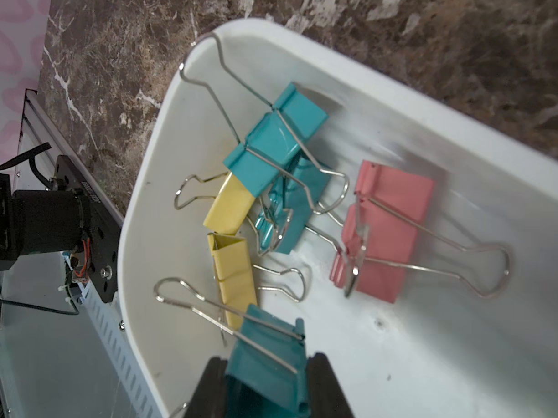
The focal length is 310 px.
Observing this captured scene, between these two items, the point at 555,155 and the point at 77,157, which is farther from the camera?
the point at 77,157

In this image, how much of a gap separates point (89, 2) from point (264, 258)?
0.37 metres

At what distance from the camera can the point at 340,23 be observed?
0.16m

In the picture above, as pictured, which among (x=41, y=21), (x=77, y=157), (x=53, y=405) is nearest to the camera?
(x=77, y=157)

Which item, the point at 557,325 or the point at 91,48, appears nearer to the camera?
the point at 557,325

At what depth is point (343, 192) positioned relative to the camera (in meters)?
0.15

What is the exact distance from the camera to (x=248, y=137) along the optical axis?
0.504 feet

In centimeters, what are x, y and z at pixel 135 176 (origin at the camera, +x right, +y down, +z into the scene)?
(-13.8, -2.9, 28.3)

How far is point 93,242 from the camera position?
0.31 metres

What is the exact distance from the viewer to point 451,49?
131 millimetres

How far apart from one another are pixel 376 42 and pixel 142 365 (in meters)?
0.19

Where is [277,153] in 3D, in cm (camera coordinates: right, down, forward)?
(-0.1, -2.5, 14.8)

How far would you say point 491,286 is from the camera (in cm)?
12.2

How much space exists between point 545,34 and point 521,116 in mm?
27

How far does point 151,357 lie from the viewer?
6.26 inches

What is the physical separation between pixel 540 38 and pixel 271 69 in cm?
9.9

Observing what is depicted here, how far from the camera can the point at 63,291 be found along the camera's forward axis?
39.5cm
